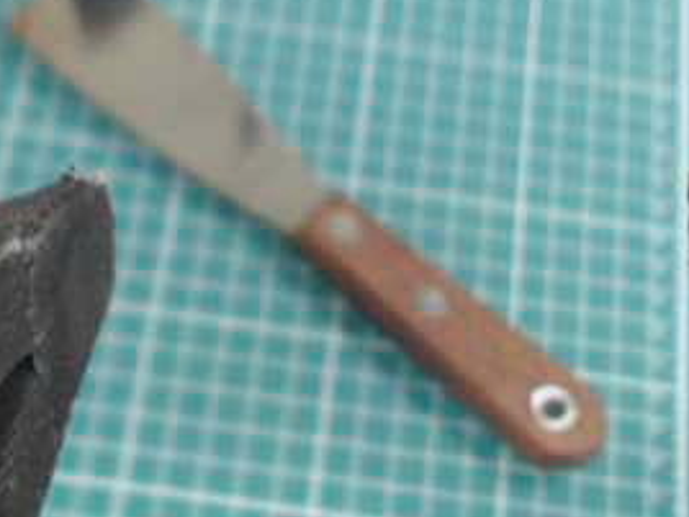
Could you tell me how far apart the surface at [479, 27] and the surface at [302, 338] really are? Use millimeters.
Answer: 123 millimeters
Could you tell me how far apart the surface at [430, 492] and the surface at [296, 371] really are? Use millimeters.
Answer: 49 millimeters
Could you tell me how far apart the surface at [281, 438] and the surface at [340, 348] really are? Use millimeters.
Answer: 31 millimeters
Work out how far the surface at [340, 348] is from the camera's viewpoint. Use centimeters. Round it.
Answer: 45 centimeters
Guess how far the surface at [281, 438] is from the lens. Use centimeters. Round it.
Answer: 44 centimeters
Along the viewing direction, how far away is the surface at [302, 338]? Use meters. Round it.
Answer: 0.45 meters
